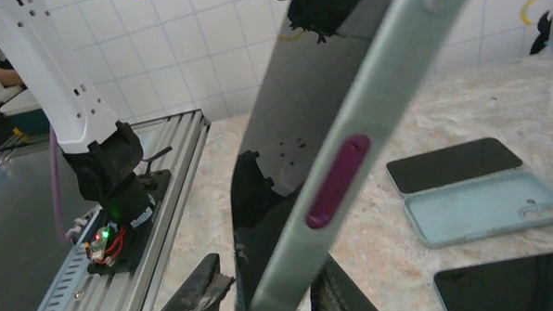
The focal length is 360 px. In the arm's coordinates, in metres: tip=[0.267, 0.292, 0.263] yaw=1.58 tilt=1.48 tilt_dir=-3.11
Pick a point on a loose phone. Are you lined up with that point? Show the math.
Loose phone: pixel (454, 165)
Going straight down, the gripper lands at: (267, 271)
Error right in the image ≈ 0.185 m
Error up in the image ≈ 0.306 m
Image right, in the arm's axes = (cos(yaw), sin(yaw)) = (cos(1.58), sin(1.58)) = (-0.009, 1.000)
Image up, in the arm's axes = (-sin(yaw), cos(yaw)) = (-1.000, -0.009)
Move = error right × image right + error up × image up = 0.185 × (-0.009, 1.000) + 0.306 × (-1.000, -0.009) = (-0.308, 0.182) m
Goal = tip + move = (0.267, 0.292) + (-0.308, 0.182) = (-0.041, 0.474) m
Length of the move = √((-0.308)² + 0.182²) = 0.358 m
Lined up (within 0.02 m)? 0.358 ≥ 0.02, so no
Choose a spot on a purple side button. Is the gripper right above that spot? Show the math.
Purple side button: pixel (339, 180)
Going straight down, the gripper lands at: (267, 271)
Error right in the image ≈ 0.022 m
Error up in the image ≈ -0.010 m, ignoring height (the point only appears above the landing spot because of the viewpoint)
Image right, in the arm's axes = (cos(yaw), sin(yaw)) = (cos(1.58), sin(1.58)) = (-0.009, 1.000)
Image up, in the arm's axes = (-sin(yaw), cos(yaw)) = (-1.000, -0.009)
Move = error right × image right + error up × image up = 0.022 × (-0.009, 1.000) + (-0.010) × (-1.000, -0.009) = (0.010, 0.022) m
Goal = tip + move = (0.267, 0.292) + (0.010, 0.022) = (0.277, 0.314) m
Length of the move = √(0.010² + 0.022²) = 0.024 m
Lined up (within 0.02 m)? 0.024 ≥ 0.02, so no
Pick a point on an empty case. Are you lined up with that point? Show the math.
Empty case: pixel (479, 209)
Going straight down, the gripper lands at: (267, 271)
Error right in the image ≈ 0.181 m
Error up in the image ≈ 0.236 m
Image right, in the arm's axes = (cos(yaw), sin(yaw)) = (cos(1.58), sin(1.58)) = (-0.009, 1.000)
Image up, in the arm's axes = (-sin(yaw), cos(yaw)) = (-1.000, -0.009)
Move = error right × image right + error up × image up = 0.181 × (-0.009, 1.000) + 0.236 × (-1.000, -0.009) = (-0.238, 0.179) m
Goal = tip + move = (0.267, 0.292) + (-0.238, 0.179) = (0.029, 0.471) m
Length of the move = √((-0.238)² + 0.179²) = 0.298 m
Lined up (within 0.02 m)? 0.298 ≥ 0.02, so no
